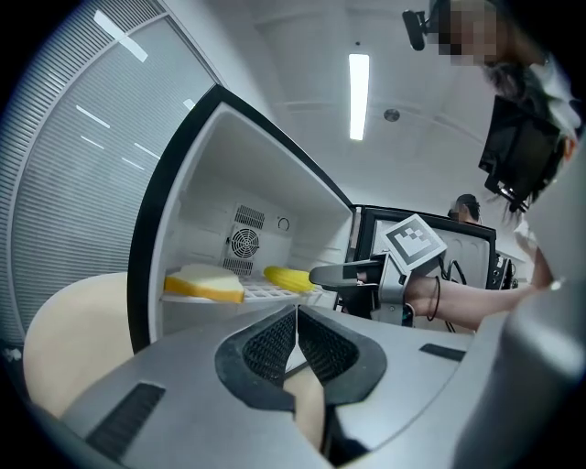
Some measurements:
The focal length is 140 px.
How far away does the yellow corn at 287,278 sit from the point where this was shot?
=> 30.6 centimetres
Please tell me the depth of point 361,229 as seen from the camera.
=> 33.5 centimetres
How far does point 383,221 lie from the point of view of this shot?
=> 31.4 centimetres
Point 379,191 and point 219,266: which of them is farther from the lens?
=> point 379,191
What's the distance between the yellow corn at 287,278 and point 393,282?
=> 22.0 centimetres
